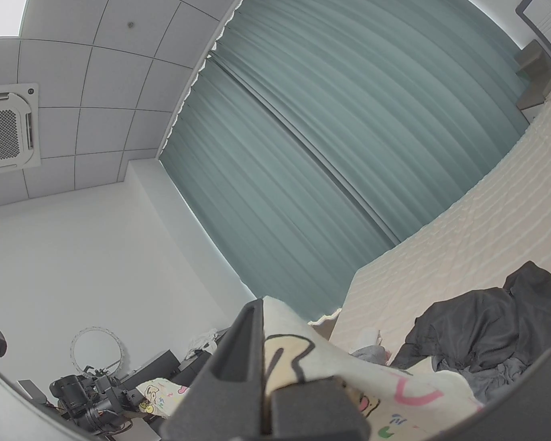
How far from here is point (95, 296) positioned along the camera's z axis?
1.57 metres

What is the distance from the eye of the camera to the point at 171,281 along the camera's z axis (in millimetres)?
2198

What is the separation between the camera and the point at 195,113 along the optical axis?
2081mm

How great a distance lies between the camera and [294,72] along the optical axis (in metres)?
1.44

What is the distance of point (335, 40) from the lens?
1206 millimetres

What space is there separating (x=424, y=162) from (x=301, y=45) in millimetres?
1316

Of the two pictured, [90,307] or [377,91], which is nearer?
[377,91]

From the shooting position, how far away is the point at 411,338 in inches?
20.43

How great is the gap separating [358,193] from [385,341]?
1.12 metres

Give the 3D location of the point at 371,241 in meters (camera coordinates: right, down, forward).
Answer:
(0.764, 0.175, 1.591)

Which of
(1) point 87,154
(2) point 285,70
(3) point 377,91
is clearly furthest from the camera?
(1) point 87,154

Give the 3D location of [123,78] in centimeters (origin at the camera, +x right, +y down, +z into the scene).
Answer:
(-141.9, -129.3, 135.8)

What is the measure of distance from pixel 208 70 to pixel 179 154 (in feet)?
3.61

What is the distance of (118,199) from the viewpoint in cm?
228.2

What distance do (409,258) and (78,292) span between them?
266.3 centimetres

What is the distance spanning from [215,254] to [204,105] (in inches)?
67.42

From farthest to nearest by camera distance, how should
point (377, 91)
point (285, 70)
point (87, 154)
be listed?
point (87, 154) > point (285, 70) > point (377, 91)

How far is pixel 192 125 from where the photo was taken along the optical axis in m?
2.15

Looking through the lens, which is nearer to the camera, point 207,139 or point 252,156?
point 252,156

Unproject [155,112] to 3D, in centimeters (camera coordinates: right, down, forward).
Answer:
(-139.7, -123.2, 198.3)

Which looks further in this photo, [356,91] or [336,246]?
[336,246]

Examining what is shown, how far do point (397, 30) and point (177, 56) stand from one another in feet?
6.55

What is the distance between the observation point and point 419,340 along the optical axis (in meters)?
0.46
